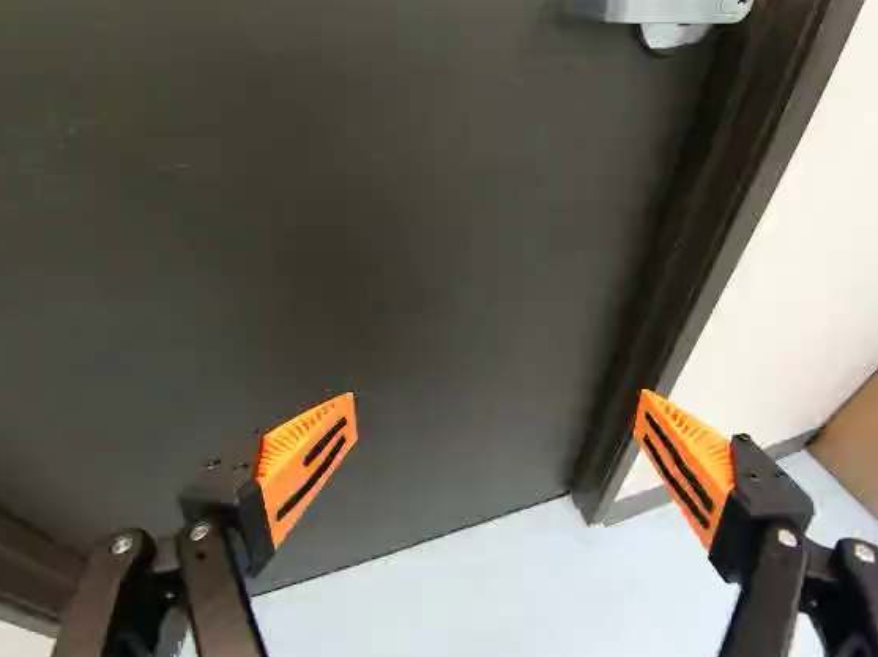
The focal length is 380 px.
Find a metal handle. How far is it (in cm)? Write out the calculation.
Position in the image: (691, 2)
Edge pixels: (565, 2), (752, 2)
Apparent size = 752 - 565 = 187 px
Actual size ≈ 13.8 cm
Depth = focal length × actual size / apparent size = 380 × 13.8 / 187 = 28.0 cm
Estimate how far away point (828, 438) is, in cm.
98.4
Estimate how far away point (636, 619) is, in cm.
73.1
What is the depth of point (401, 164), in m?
0.338
